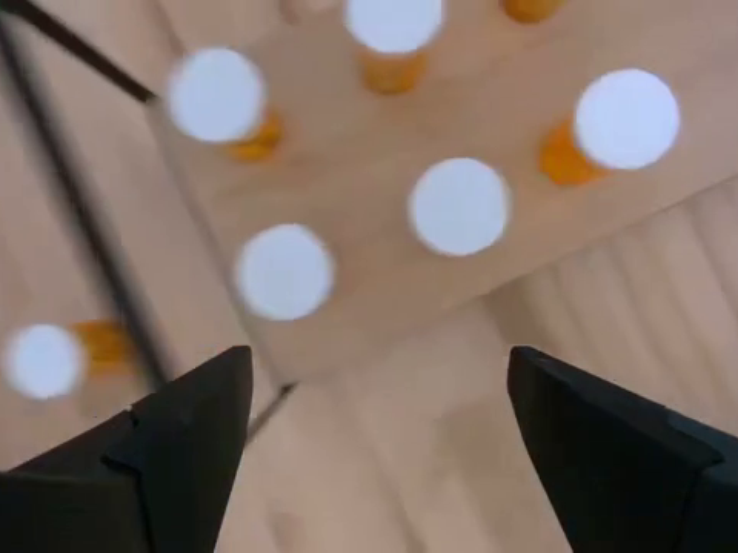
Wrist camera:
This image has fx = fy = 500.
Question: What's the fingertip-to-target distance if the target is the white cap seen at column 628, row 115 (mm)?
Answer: About 189 mm from the white cap seen at column 628, row 115.

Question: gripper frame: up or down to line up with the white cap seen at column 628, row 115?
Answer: In the tool frame, pointing straight at the white cap seen at column 628, row 115 requires the gripper to move up.

